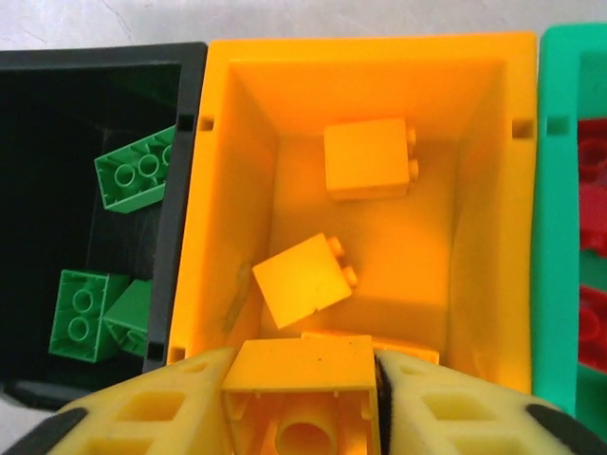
Query: A laser rangefinder at the camera fires one pulse that strikes both the yellow brick at <302, 280> and the yellow-orange plastic brick at <300, 395>. Does the reflection off the yellow brick at <302, 280> come back later?
Result: Yes.
Query: If you stuck a marker halfway between the small red sloped plastic brick at <593, 300> and the yellow brick at <302, 280>, which side of the marker would the small red sloped plastic brick at <593, 300> be on, left or right?
Result: Right.
Query: Would the small red sloped plastic brick at <593, 300> need a longer hook than the yellow-orange plastic brick at <300, 395> to pull it in to the camera?
Result: Yes.
Query: Should the camera swing left or right to bring the orange bin at <437, 253> toward the centre of the view?
Result: Right.
Query: If the camera were level and pointing due north, would the orange bin at <437, 253> be toward the east or west?
Result: East.
Query: Cutting away the image from the bottom up, is the yellow-orange plastic brick at <300, 395> gone before the yellow brick at <302, 280>?
Result: Yes.
